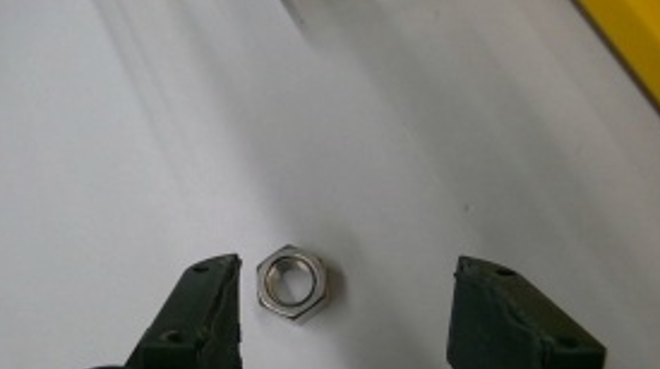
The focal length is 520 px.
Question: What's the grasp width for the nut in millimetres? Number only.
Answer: 24

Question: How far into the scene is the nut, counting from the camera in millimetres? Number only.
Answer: 155

